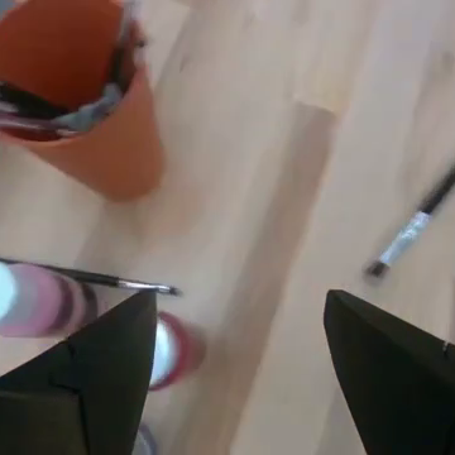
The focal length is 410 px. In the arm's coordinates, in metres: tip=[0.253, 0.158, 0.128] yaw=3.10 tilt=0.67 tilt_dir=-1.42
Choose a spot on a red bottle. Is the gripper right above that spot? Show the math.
Red bottle: at (173, 351)
Where the gripper would land: (266, 335)
Gap right in the image ≈ -0.034 m
Gap up in the image ≈ -0.011 m
Image right, in the arm's axes = (cos(yaw), sin(yaw)) = (cos(3.10), sin(3.10)) = (-0.999, 0.042)
Image up, in the arm's axes = (-sin(yaw), cos(yaw)) = (-0.042, -0.999)
Move = gap right * image right + gap up * image up = -0.034 * (-0.999, 0.042) + (-0.011) * (-0.042, -0.999) = (0.034, 0.010) m
New position = tip + move = (0.253, 0.158) + (0.034, 0.010) = (0.287, 0.168) m
Distance to move = sqrt(0.034^2 + 0.010^2) = 0.035 m
Lined up (within 0.02 m)? 0.035 >= 0.02, so no
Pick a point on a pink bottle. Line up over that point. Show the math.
Pink bottle: at (13, 300)
Where the gripper would land: (266, 335)
Gap right in the image ≈ -0.095 m
Gap up in the image ≈ 0.007 m
Image right, in the arm's axes = (cos(yaw), sin(yaw)) = (cos(3.10), sin(3.10)) = (-0.999, 0.042)
Image up, in the arm's axes = (-sin(yaw), cos(yaw)) = (-0.042, -0.999)
Move = gap right * image right + gap up * image up = -0.095 * (-0.999, 0.042) + 0.007 * (-0.042, -0.999) = (0.095, -0.011) m
New position = tip + move = (0.253, 0.158) + (0.095, -0.011) = (0.348, 0.147) m
Distance to move = sqrt(0.095^2 + (-0.011)^2) = 0.096 m
Lined up already (within 0.02 m)? 0.096 >= 0.02, so no
